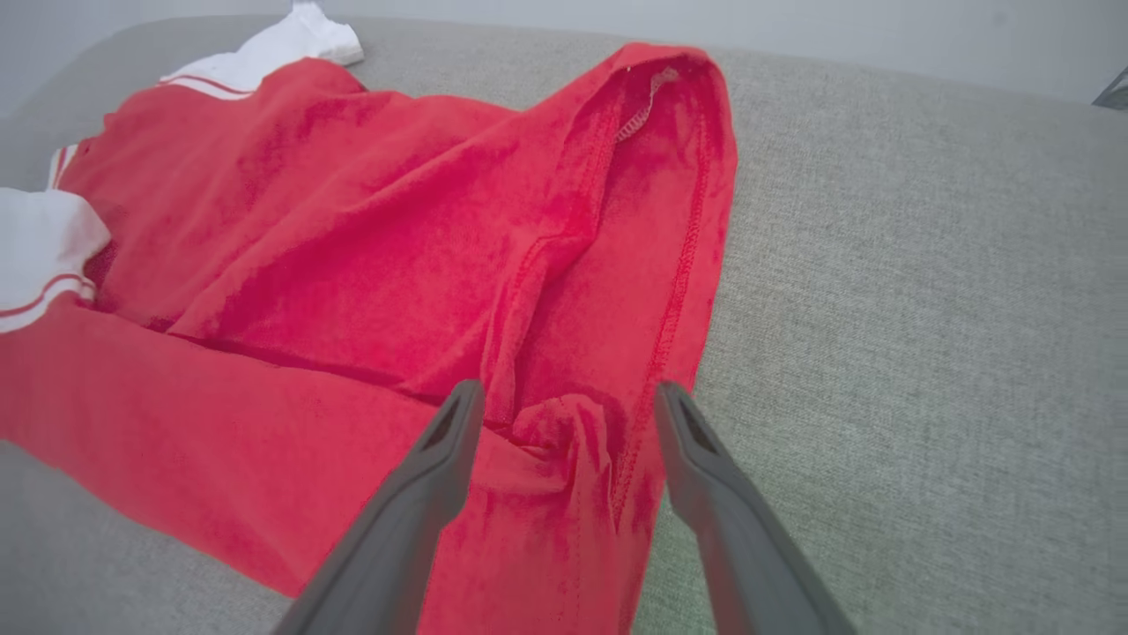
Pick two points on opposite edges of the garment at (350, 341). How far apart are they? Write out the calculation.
True size ≈ 22.9 cm
Edge pixels: (286, 593), (413, 98)
Apparent size = √((413 − 286)² + (593 − 98)²) = 511 px
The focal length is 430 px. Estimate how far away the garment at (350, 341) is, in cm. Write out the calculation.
Depth = focal length × true size / apparent size = 430 × 22.9 / 511 = 19.3 cm
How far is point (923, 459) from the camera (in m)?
0.14
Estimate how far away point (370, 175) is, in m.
0.20
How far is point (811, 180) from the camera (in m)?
0.20
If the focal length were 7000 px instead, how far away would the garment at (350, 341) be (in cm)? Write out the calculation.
Depth = focal length × true size / apparent size = 7000 × 22.9 / 511 = 313.7 cm
